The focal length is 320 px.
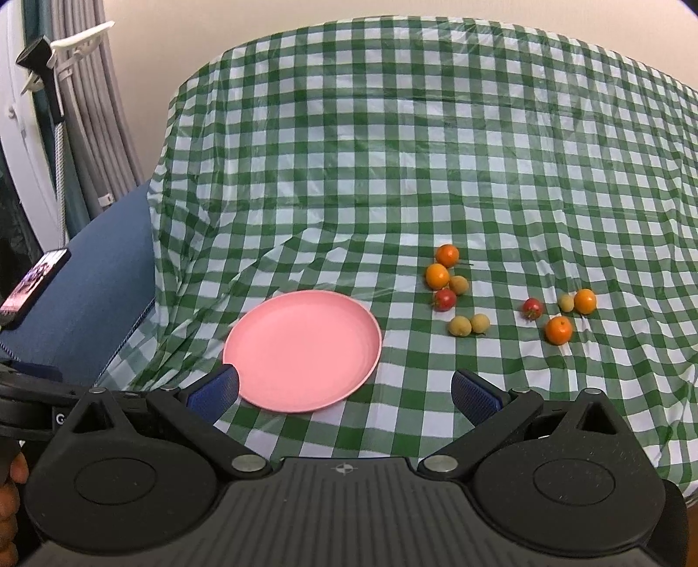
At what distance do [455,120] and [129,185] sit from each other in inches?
39.71

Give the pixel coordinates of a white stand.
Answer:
[59,174]

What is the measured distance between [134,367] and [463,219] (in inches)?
23.04

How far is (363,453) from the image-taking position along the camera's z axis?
296mm

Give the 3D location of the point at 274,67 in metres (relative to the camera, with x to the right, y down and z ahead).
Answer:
(-0.154, -0.482, 0.568)

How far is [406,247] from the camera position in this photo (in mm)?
563

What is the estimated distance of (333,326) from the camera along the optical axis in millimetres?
433

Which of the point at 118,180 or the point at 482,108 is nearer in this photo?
the point at 482,108

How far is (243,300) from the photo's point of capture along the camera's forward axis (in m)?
0.50

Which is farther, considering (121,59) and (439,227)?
(121,59)

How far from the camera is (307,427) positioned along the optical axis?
32.8 centimetres

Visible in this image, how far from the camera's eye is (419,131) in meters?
0.58

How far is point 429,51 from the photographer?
518 millimetres

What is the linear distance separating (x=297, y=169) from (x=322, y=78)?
205 millimetres

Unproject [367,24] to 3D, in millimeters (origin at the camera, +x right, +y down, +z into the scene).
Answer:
(47, -567, 516)

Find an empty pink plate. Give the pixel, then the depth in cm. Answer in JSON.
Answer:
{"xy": [302, 349], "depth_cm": 41.0}

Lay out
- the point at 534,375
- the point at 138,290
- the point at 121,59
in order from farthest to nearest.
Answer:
the point at 121,59 → the point at 138,290 → the point at 534,375

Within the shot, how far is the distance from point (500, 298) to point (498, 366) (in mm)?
129

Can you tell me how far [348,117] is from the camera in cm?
59.1

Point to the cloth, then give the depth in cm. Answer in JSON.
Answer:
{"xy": [393, 153], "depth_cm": 60.1}
